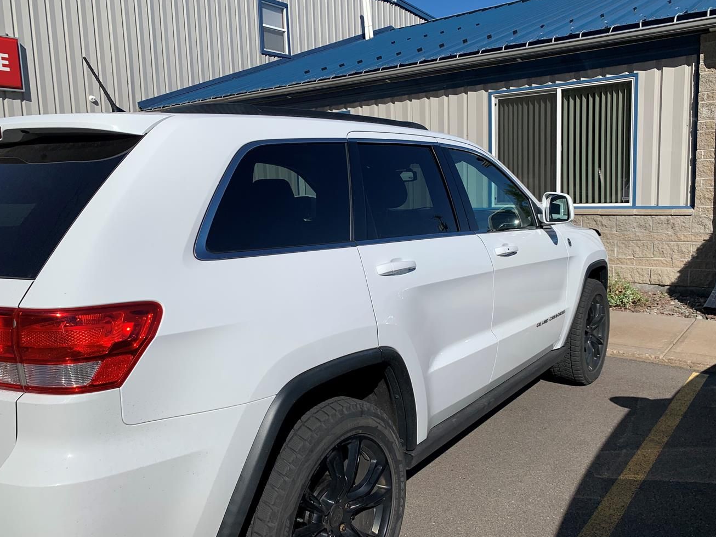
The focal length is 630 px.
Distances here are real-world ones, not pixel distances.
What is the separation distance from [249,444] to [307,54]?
583 inches

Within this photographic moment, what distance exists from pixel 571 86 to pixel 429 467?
19.9ft

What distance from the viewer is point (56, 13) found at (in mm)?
12791

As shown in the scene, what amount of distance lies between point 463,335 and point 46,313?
1994 mm

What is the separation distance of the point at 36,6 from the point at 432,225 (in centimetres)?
1248

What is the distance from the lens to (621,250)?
805 cm

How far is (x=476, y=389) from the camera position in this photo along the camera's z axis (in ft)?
10.8

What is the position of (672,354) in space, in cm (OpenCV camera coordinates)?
(282, 77, 567)

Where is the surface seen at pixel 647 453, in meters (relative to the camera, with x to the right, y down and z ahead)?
(1.75, 1.12, 3.82)

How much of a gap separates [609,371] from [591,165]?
12.1ft

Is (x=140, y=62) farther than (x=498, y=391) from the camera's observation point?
Yes

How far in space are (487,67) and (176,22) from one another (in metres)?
9.22

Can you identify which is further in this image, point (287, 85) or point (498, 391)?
point (287, 85)

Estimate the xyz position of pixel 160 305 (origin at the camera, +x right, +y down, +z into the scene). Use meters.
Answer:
(-0.57, 0.11, 1.82)

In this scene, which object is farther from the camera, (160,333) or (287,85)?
(287,85)

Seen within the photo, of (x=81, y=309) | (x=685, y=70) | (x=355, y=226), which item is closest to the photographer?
(x=81, y=309)

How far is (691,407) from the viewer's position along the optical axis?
14.9 feet

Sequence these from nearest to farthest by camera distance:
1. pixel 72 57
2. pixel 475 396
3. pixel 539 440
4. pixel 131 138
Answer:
pixel 131 138 → pixel 475 396 → pixel 539 440 → pixel 72 57

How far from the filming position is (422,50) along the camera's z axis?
9763 mm

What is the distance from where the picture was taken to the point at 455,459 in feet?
12.7

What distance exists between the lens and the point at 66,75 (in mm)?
12997

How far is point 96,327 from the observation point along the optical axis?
173 centimetres

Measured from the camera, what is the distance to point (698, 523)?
10.1 ft
